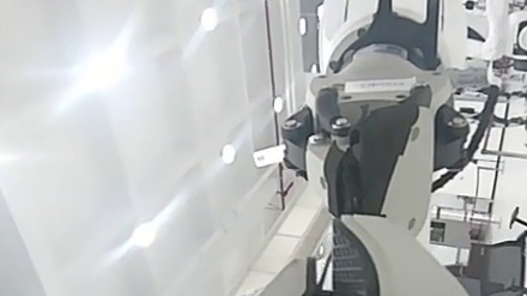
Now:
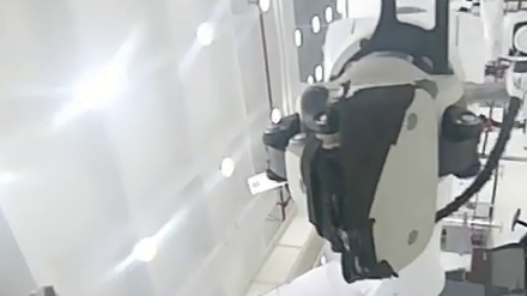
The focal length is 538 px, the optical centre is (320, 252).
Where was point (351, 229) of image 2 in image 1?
moved
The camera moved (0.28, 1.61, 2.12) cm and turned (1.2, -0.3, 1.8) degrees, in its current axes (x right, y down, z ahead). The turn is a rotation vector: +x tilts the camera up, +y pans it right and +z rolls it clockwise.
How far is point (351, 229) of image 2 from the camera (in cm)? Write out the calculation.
In image 1: it moved, so can't triangulate
Depth by eye ≈ 16.1 cm
